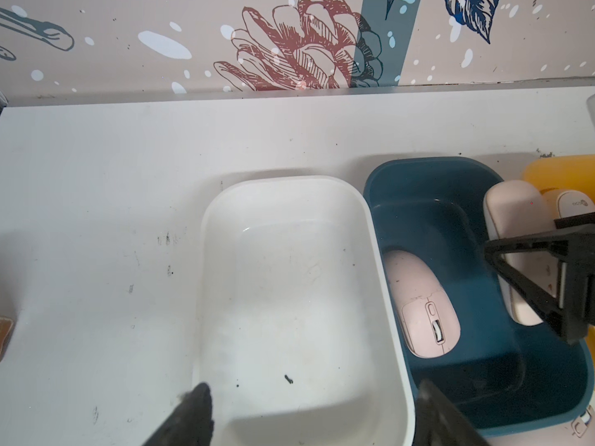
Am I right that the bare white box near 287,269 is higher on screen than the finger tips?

yes

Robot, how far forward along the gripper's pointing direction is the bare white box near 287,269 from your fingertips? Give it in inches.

~7.9in

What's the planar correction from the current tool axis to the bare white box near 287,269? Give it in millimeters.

28mm left and 83mm down

